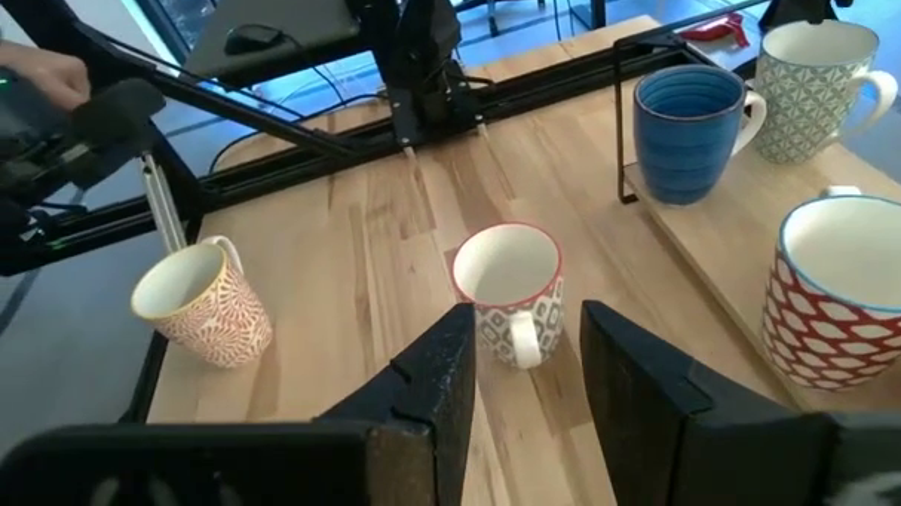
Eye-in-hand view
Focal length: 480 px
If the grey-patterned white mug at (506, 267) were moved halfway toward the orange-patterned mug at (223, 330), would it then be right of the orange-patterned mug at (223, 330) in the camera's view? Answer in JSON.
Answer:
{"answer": "yes"}
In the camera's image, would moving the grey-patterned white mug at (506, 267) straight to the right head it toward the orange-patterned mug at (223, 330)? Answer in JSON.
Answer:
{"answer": "no"}
